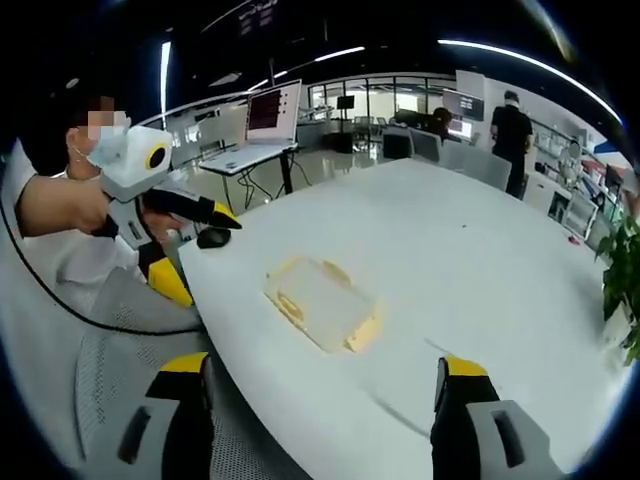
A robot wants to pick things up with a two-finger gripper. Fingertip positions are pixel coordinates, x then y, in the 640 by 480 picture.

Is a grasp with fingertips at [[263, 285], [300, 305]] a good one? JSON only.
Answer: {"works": false, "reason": "slips"}

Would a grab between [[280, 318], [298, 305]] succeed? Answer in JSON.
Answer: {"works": true}

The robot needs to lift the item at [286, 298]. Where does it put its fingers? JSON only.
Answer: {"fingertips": [[272, 301], [313, 325]]}

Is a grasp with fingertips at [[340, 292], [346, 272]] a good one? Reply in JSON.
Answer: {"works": true}

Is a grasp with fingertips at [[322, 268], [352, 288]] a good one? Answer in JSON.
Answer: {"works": true}

